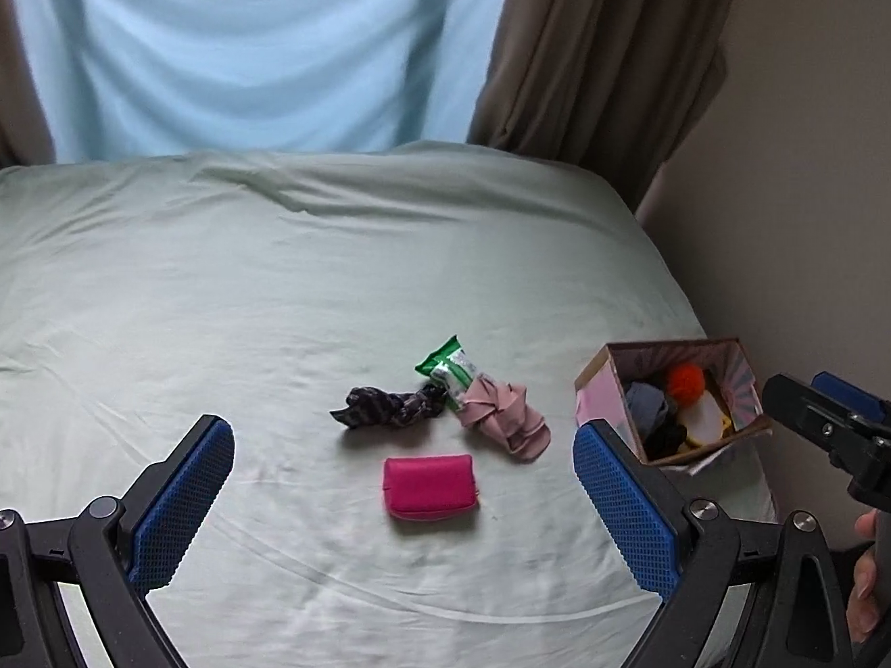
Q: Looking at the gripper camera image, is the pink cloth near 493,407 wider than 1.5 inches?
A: yes
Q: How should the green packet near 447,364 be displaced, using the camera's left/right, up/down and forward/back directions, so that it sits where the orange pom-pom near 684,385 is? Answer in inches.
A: right 13.9 inches, down 1.7 inches, back 0.6 inches
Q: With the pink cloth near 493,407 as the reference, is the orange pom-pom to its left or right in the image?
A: right
